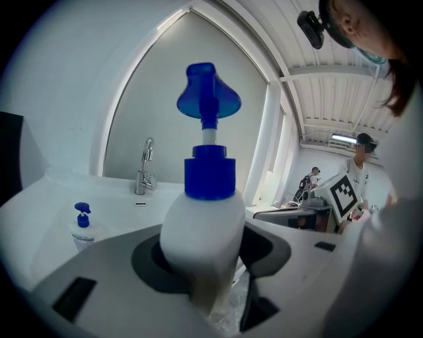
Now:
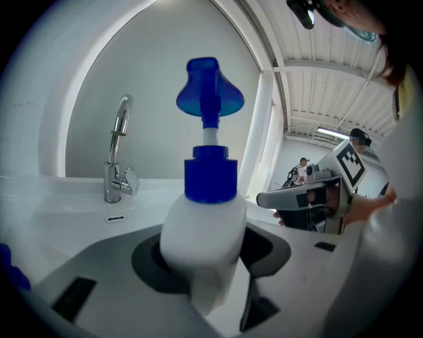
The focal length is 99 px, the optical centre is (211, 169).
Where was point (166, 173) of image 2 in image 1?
[178, 179]
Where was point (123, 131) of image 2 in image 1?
[150, 159]
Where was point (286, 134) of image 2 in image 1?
[301, 142]
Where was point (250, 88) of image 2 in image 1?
[258, 99]
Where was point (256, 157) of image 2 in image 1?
[262, 166]
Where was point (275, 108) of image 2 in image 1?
[286, 117]
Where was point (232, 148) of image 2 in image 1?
[238, 159]
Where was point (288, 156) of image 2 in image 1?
[303, 164]
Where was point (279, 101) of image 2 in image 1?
[289, 110]
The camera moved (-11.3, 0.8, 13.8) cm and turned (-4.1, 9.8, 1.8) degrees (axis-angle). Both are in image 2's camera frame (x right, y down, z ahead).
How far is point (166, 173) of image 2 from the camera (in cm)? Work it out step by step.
In image 1: (178, 179)
Lens distortion: small
Corrected for the turn = (178, 179) rotated by (4.1, -9.8, -1.8) degrees = (158, 174)
Disparity in x = 158 − 166 = -8 px, too small to triangulate
Depth ≈ 53.5 cm
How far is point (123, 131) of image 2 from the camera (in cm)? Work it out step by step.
In image 1: (150, 159)
Lens distortion: too large to triangulate
Depth ≈ 11.1 cm
